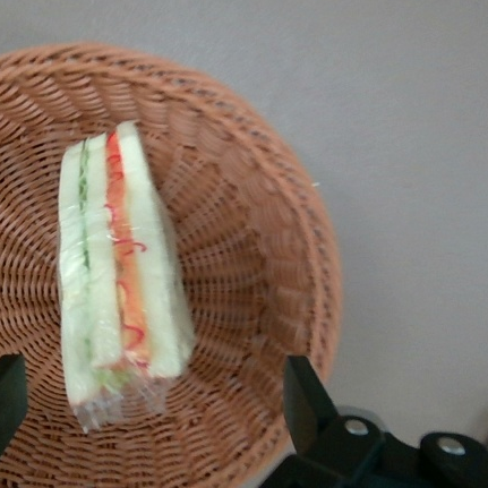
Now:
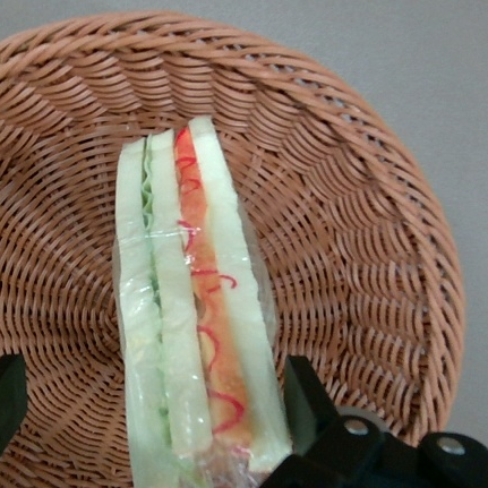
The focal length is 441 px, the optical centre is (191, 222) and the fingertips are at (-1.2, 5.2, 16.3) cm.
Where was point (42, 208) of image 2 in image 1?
[6, 203]
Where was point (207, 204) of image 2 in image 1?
[126, 190]
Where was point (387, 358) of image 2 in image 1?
[290, 308]
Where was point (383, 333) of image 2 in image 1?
[286, 289]
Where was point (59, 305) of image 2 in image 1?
[25, 282]
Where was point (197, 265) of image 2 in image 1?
[117, 236]
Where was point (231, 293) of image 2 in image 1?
[141, 255]
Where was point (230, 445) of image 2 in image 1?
[134, 359]
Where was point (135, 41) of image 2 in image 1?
[65, 66]
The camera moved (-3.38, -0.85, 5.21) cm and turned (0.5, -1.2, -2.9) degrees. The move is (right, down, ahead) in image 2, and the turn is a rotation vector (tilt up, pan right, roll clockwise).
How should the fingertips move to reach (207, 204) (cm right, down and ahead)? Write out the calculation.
In image 1: (126, 190)
Lens distortion: small
Corrected for the turn = (126, 190) rotated by (-0.5, 1.2, 2.9) degrees = (137, 191)
Parallax in x = 137 - 207 = -70 px
Pixels from centre = 137 - 191 = -54 px
Depth = (focal length * move right - pixels from centre * move ahead) / parallax = (441 * (-3.38) - (-54) * 5.21) / (-70) = (-1490.58 - (-281.34)) / (-70) = -1209.24 / (-70) = 17.3 cm
Right of the camera = (x - centre x) * depth / focal length = (207 - 191) * 17.3 / 441 = 0.6 cm
Down from the camera = (y - centre y) * depth / focal length = (204 - 222) * 17.3 / 441 = -0.7 cm
Offset = (right, down, depth) - fingertips = (0.6, -0.7, 17.3) - (-1.2, 5.2, 16.3) = (1.8, -5.9, 1.0) cm
If I closed now, would that point be between the fingertips? no
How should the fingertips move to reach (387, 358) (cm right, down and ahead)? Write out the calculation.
In image 1: (290, 308)
Lens distortion: small
Corrected for the turn = (290, 308) rotated by (-0.5, 1.2, 2.9) degrees = (295, 318)
Parallax in x = 295 - 387 = -92 px
Pixels from centre = 295 - 191 = 104 px
Depth = (focal length * move right - pixels from centre * move ahead) / parallax = (441 * (-3.38) - 104 * 5.21) / (-92) = (-1490.58 - 541.84) / (-92) = -2032.42 / (-92) = 22.1 cm
Right of the camera = (x - centre x) * depth / focal length = (387 - 191) * 22.1 / 441 = 9.8 cm
Down from the camera = (y - centre y) * depth / focal length = (358 - 222) * 22.1 / 441 = 6.8 cm
Offset = (right, down, depth) - fingertips = (9.8, 6.8, 22.1) - (-1.2, 5.2, 16.3) = (11.0, 1.6, 5.8) cm
If I closed now, would that point be between the fingertips? no
